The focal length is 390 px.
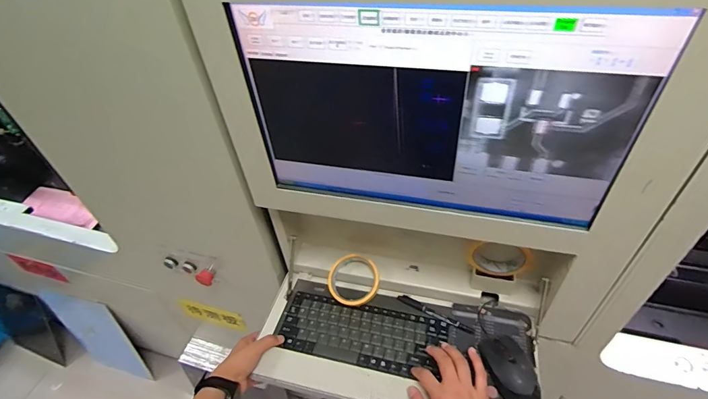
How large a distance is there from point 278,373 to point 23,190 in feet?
3.944

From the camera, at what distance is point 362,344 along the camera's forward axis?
25.00 inches

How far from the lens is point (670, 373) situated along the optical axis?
0.636 m

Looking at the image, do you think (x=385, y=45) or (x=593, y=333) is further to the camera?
(x=593, y=333)

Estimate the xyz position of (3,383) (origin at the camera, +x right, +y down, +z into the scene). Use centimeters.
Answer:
(-121.3, 63.8, 135.5)

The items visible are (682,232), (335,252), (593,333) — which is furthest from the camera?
(335,252)

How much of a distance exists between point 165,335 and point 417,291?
1.106 metres

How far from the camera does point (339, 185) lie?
55.9 centimetres

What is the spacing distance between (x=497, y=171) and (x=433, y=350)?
300 millimetres

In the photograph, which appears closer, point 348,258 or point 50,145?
point 348,258

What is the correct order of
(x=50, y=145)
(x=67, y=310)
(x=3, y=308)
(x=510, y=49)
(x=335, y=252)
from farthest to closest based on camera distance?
(x=3, y=308), (x=67, y=310), (x=50, y=145), (x=335, y=252), (x=510, y=49)

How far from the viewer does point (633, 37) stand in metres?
0.320

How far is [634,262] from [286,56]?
1.563 ft

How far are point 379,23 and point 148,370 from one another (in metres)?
1.534

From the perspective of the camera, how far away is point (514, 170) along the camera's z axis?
1.447 feet

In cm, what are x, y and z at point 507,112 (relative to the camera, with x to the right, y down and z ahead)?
(15.6, -8.8, 39.7)

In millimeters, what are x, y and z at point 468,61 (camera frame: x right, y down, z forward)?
(109, -131, 371)

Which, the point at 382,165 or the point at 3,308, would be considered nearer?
the point at 382,165

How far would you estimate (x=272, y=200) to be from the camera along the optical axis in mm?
600

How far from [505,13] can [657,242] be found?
1.041 feet

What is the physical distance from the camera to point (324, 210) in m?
0.616

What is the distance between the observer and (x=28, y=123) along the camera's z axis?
0.866 m

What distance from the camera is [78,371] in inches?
55.88
